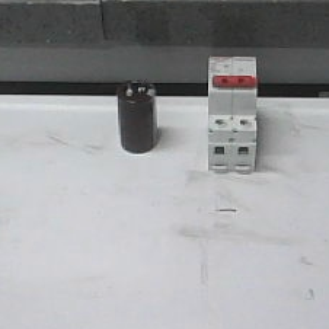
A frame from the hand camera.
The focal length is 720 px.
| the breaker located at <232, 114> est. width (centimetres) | 3.6 |
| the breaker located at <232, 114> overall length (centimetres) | 8.6 |
